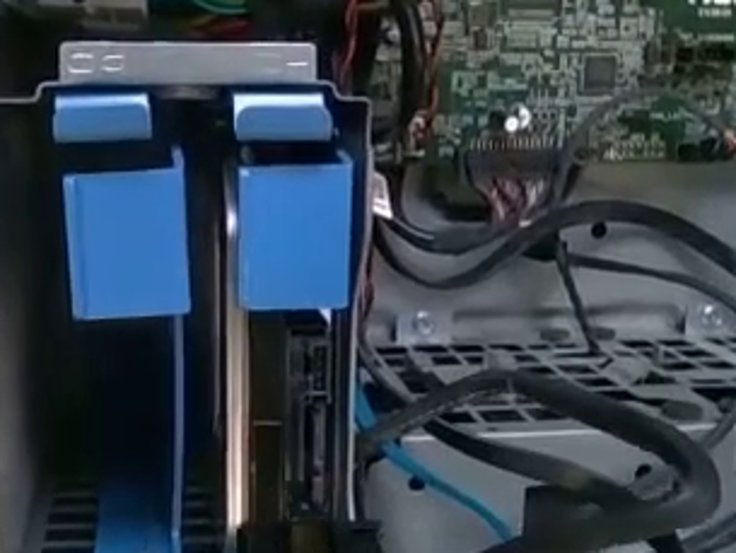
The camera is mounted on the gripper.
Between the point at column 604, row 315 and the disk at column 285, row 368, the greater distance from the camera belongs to the point at column 604, row 315.
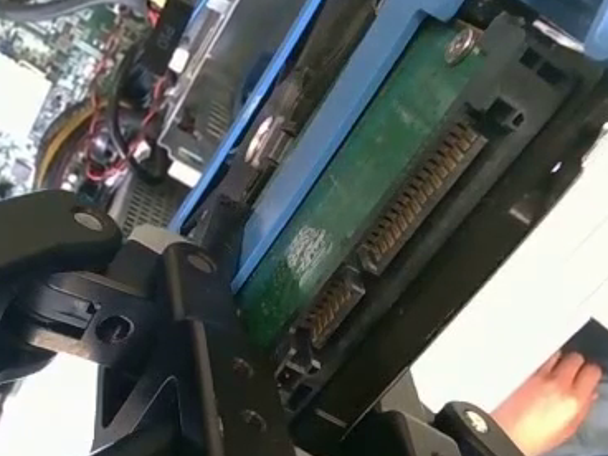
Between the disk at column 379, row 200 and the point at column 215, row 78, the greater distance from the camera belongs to the point at column 215, row 78.
